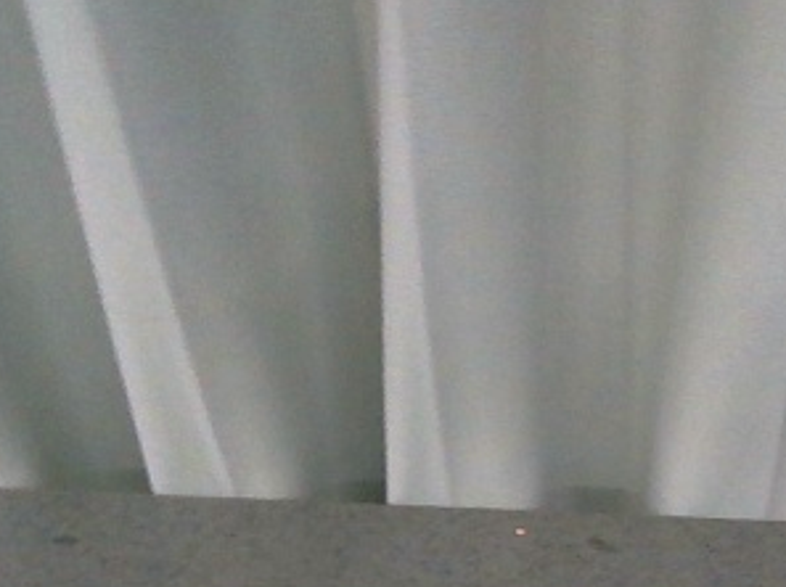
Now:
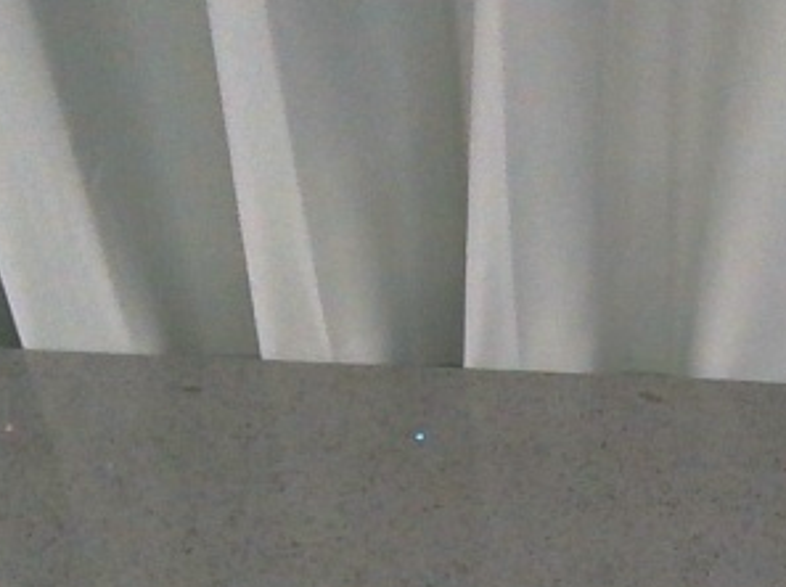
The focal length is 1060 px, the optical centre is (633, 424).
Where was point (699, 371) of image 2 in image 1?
[659, 511]
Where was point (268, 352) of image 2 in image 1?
[158, 491]
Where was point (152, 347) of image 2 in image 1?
[19, 483]
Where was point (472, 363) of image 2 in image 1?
[395, 501]
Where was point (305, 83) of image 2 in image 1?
[178, 202]
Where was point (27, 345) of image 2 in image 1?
out of view
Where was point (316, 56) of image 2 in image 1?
[190, 171]
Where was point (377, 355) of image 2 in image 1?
[285, 496]
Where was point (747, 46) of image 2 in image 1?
[713, 159]
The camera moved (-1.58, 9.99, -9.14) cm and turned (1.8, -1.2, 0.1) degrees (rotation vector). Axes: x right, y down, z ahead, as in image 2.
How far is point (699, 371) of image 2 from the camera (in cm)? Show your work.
In image 1: (659, 511)
Lens distortion: small
With the camera's turn undone = (659, 511) rotated by (-1.8, 1.2, -0.1) degrees = (682, 545)
Shift in y = 545 - 371 = 174 px
Pixels from centre = 545 - 424 = 121 px
Depth = (focal length * move down - pixels from centre * move ahead) / shift = (1060 * 9.99 - 121 * (-9.14)) / 174 = (10589.4 - (-1105.94)) / 174 = 11695.34 / 174 = 67.2 cm
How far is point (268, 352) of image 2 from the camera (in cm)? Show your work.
In image 1: (158, 491)
Lens distortion: small
With the camera's turn undone = (158, 491) rotated by (-1.8, 1.2, -0.1) degrees = (183, 525)
Shift in y = 525 - 352 = 173 px
Pixels from centre = 525 - 424 = 101 px
Depth = (focal length * move down - pixels from centre * move ahead) / shift = (1060 * 9.99 - 101 * (-9.14)) / 173 = (10589.4 - (-923.14)) / 173 = 11512.54 / 173 = 66.5 cm
